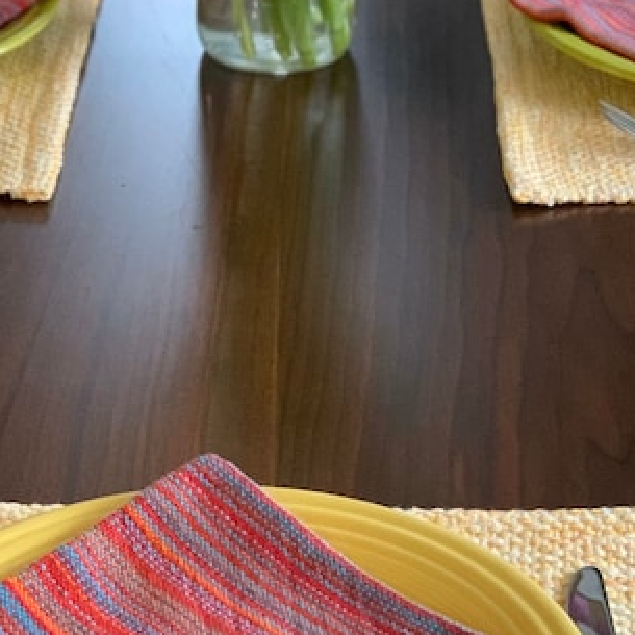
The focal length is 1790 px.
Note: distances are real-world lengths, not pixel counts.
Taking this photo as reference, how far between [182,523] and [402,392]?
0.21 m

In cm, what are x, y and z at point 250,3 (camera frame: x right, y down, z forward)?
(-4, -20, 116)

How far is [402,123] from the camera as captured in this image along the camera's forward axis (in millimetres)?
1144

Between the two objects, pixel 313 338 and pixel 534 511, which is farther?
pixel 313 338

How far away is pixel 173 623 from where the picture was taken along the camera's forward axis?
0.66 meters

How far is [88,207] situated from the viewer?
1.05 m

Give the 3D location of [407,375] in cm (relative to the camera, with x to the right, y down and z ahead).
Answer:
(4, 3, 89)

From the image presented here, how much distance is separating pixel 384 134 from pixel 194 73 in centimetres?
15

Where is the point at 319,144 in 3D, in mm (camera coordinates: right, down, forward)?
(1, -108, 1120)

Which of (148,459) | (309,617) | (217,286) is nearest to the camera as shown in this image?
(309,617)

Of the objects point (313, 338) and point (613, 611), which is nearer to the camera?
point (613, 611)

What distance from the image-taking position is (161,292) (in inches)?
38.1

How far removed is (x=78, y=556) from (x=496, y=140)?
1.75 feet

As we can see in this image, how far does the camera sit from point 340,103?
1.17m

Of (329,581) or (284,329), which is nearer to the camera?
(329,581)

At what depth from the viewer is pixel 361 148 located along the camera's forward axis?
3.66ft

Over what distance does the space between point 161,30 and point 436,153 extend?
0.25 m

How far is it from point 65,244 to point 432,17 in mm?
389

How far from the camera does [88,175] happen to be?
3.55ft

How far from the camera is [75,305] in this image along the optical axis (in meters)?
0.95

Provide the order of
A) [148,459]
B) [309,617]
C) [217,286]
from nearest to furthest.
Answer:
[309,617], [148,459], [217,286]

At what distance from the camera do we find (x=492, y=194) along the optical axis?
1067 millimetres

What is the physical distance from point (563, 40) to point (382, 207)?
19cm
